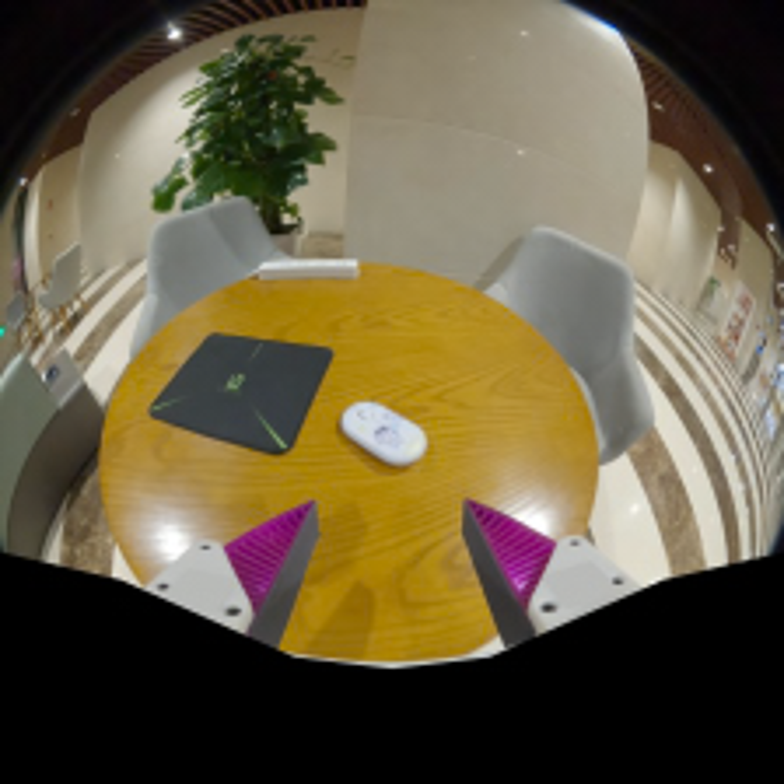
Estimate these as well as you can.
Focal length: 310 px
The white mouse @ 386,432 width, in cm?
The white mouse @ 386,432: about 5.8 centimetres.
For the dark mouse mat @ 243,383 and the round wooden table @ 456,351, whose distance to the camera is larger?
The round wooden table is further away.
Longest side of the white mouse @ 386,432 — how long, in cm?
around 10.9 centimetres
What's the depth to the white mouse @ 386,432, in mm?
Looks like 343 millimetres.
